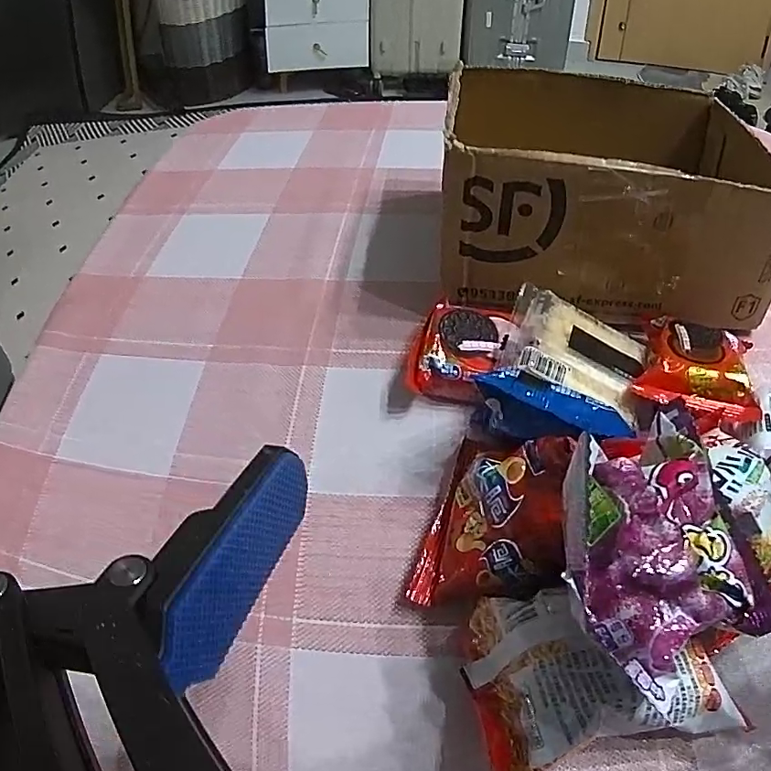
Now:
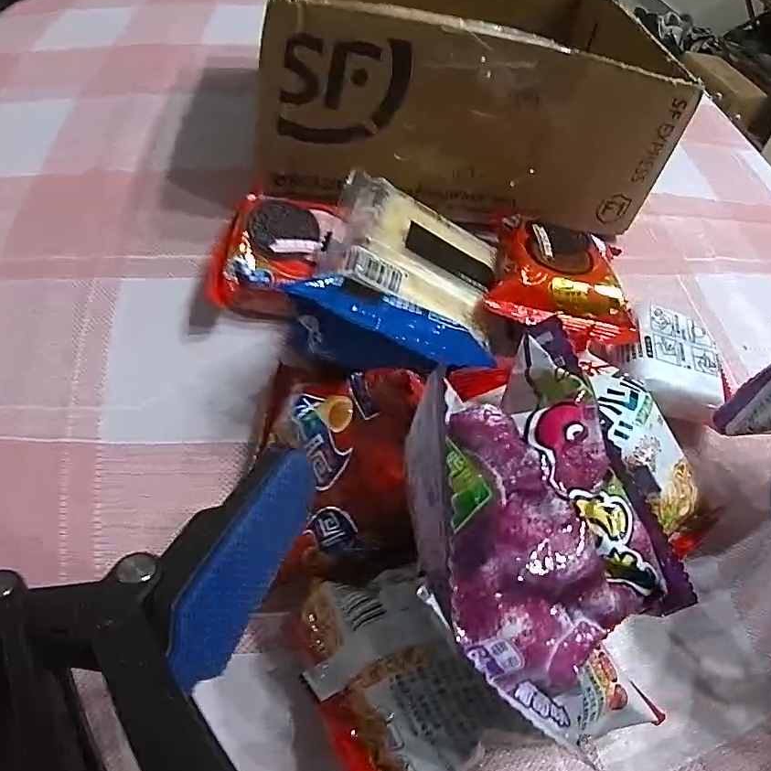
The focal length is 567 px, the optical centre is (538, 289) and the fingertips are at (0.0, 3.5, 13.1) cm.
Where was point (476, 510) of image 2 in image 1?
[608, 529]
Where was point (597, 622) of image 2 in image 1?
[692, 616]
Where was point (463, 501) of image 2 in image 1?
[599, 522]
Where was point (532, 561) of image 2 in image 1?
[645, 564]
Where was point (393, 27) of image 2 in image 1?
[549, 169]
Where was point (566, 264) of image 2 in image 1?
[701, 356]
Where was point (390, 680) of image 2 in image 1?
[533, 665]
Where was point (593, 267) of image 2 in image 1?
[724, 358]
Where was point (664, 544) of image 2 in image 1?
[759, 573]
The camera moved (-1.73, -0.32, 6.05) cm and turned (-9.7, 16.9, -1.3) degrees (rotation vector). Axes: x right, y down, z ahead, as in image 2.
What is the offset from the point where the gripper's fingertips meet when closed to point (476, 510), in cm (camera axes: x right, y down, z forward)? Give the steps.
Match in image 1: (608, 529)
Lens distortion: too large to triangulate
Depth ≈ 12.5 cm
Right of the camera ≈ -1.4 cm
Down from the camera ≈ 5.2 cm
Offset = (right, down, depth) - fingertips = (-1.4, 5.2, 12.5) - (0.0, 3.5, 13.1) = (-1.4, 1.7, -0.6) cm
Between the fingers? maybe
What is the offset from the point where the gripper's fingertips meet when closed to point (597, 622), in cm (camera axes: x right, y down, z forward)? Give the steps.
Match in image 1: (692, 616)
Lens distortion: too large to triangulate
Depth ≈ 12.5 cm
Right of the camera ≈ 1.5 cm
Down from the camera ≈ 8.4 cm
Offset = (right, down, depth) - fingertips = (1.5, 8.4, 12.5) - (0.0, 3.5, 13.1) = (1.5, 4.9, -0.6) cm
Between the fingers? no
